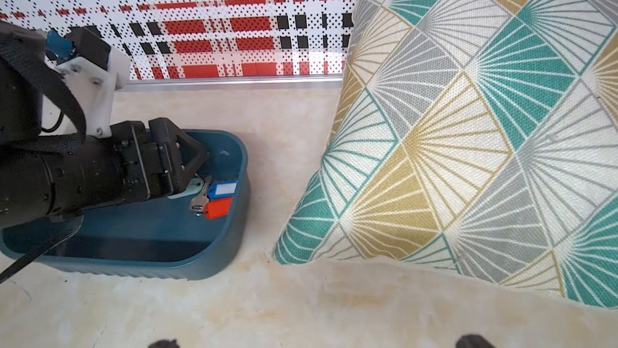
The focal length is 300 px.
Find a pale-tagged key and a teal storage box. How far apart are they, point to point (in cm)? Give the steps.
Pale-tagged key: at (199, 201), depth ≈ 38.1 cm
Teal storage box: at (149, 238), depth ≈ 36.0 cm
Gap in the image plane ≈ 6.7 cm
Depth gap = 38.1 − 36.0 = 2.1 cm
Total distance = √(gap in the image plane² + depth gap²) = √(6.7² + 2.1²) = 7.0 cm
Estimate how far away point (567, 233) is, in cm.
21.9
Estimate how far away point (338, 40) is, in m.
0.52
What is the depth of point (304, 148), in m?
0.43
